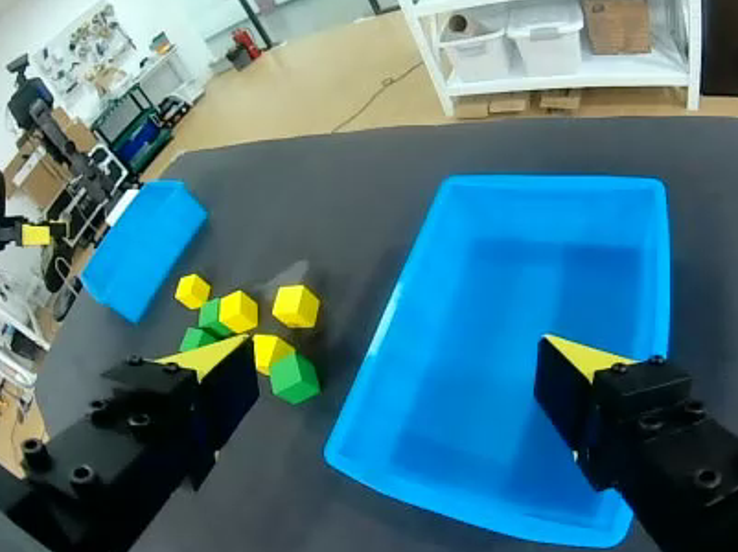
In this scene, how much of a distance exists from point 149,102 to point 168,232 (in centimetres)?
392.5

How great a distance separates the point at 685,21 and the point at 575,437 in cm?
159.0

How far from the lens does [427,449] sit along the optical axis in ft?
0.844

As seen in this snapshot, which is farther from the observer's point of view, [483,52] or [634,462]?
[483,52]

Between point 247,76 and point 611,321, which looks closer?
point 611,321

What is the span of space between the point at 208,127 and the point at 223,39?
5.495 feet

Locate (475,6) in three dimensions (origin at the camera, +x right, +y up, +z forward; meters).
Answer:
(0.367, 0.951, 1.103)

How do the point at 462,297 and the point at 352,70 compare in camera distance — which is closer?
the point at 462,297

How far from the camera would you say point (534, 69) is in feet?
4.082

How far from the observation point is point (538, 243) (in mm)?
296

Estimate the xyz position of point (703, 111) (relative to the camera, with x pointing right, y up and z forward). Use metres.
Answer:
(1.269, 0.568, 0.966)

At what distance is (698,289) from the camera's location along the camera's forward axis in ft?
0.708

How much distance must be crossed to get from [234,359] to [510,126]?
0.408 meters

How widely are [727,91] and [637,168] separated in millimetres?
1423

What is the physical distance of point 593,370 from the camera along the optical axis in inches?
3.24

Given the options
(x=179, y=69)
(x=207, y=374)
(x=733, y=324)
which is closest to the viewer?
(x=207, y=374)

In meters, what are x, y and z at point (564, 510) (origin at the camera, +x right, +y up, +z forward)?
(0.114, -0.155, 0.190)

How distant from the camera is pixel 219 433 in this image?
8.8cm

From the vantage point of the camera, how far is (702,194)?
24.4 cm

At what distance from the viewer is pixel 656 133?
298 mm

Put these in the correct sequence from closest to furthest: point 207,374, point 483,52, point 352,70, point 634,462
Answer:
point 634,462 < point 207,374 < point 483,52 < point 352,70

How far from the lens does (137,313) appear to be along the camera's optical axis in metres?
0.508

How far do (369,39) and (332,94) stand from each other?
2.493ft
